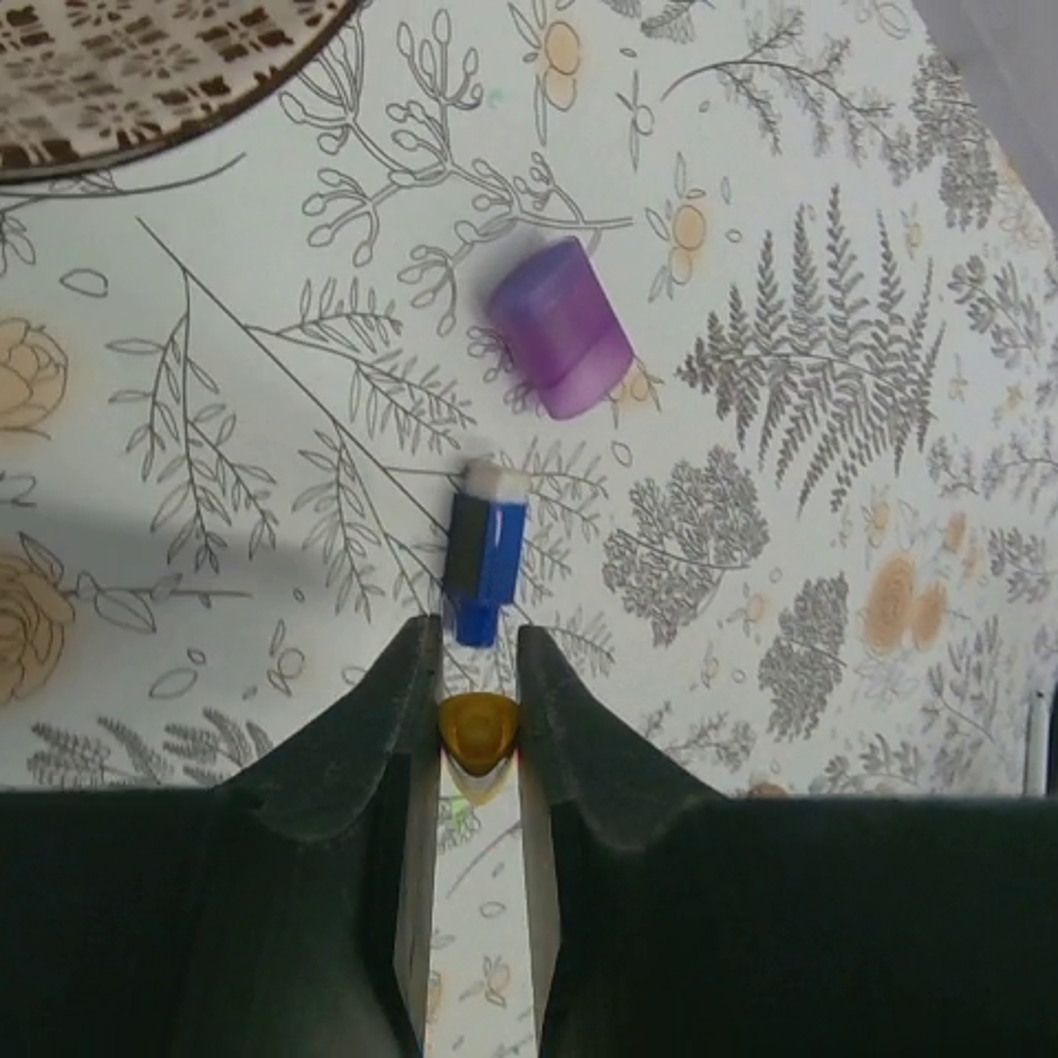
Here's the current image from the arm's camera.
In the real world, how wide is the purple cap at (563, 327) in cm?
~2.4 cm

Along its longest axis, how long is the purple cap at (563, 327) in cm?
~3.5 cm

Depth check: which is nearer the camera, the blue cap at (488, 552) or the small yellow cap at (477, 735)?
the small yellow cap

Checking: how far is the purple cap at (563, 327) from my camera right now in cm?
~18.2 cm

